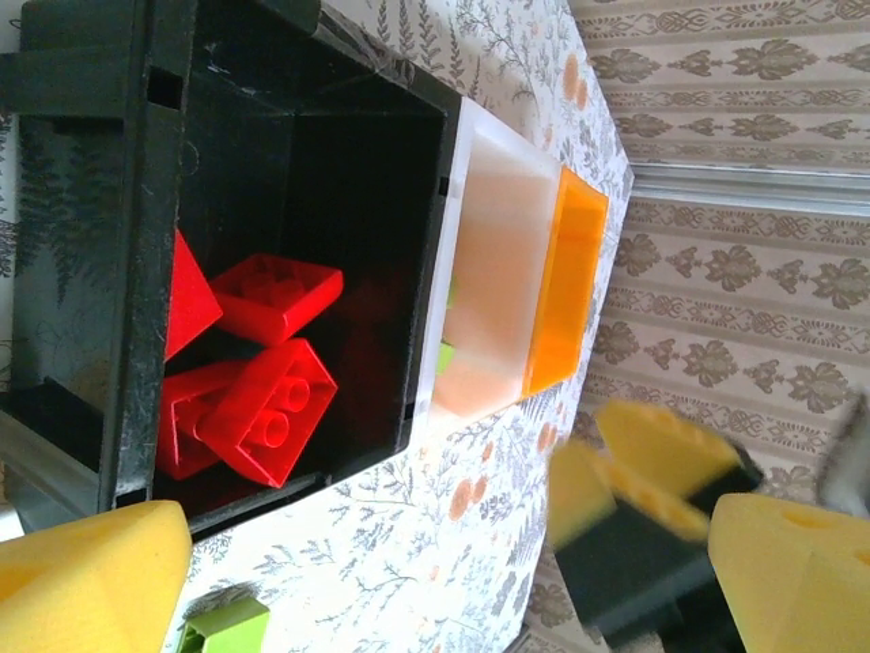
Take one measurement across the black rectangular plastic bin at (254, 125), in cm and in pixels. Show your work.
Actual size ≈ 12.9 cm
Edge pixels: (18, 268), (431, 268)
Size in pixels = 431 − 18 = 413 px
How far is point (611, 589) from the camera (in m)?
0.186
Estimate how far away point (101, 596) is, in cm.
7.1
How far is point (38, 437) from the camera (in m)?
0.129
